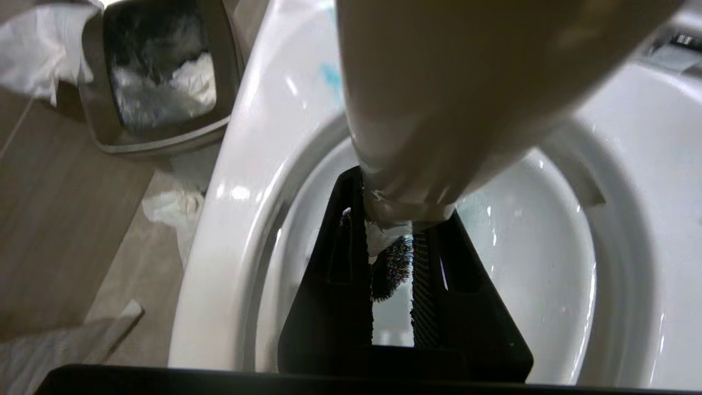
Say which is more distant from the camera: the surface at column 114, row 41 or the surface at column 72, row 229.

surface at column 72, row 229

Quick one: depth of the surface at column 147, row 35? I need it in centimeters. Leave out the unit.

47.5

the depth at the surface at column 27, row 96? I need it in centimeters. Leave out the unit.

42.6

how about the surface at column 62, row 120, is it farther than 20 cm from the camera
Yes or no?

Yes

